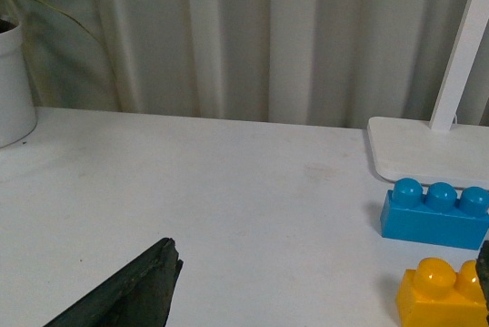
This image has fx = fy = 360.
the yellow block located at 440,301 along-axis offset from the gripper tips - 10.0 cm
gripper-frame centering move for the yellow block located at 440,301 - Right 9.6 cm and down 13.2 cm
